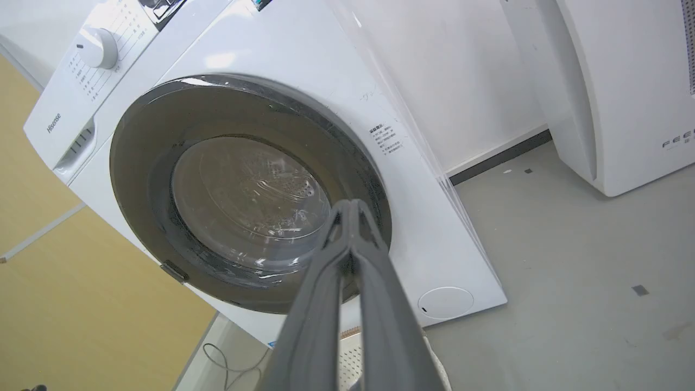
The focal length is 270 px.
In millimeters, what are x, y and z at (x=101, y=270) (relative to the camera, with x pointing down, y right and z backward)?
(275, -879, -913)

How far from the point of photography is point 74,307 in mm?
811

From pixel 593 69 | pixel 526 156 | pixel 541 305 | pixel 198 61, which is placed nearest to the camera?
pixel 198 61

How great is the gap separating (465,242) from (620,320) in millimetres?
301

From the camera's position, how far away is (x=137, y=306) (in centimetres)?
96.5

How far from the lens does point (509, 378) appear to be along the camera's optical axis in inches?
18.75

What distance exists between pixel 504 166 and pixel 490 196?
148mm

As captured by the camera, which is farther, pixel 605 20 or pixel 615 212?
pixel 615 212

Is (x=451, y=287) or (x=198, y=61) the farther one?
(x=451, y=287)

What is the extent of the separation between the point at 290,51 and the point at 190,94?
0.481ft

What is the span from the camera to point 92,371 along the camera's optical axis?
0.79m

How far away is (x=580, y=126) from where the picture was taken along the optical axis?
0.55 meters

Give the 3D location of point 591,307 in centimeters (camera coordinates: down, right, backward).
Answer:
(21.4, 45.7, -48.1)

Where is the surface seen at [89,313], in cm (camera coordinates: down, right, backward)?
(40.0, -85.8, -83.7)

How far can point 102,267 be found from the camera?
36.12 inches

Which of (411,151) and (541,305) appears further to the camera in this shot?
(541,305)

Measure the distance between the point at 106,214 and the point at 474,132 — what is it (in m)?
1.01

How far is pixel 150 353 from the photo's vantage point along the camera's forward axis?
93.9 cm

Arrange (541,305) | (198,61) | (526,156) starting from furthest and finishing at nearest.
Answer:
1. (526,156)
2. (541,305)
3. (198,61)

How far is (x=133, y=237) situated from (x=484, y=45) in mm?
1004

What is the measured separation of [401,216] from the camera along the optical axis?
17.80 inches

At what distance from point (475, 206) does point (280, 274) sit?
2.099 feet

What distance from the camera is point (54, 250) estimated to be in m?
0.82
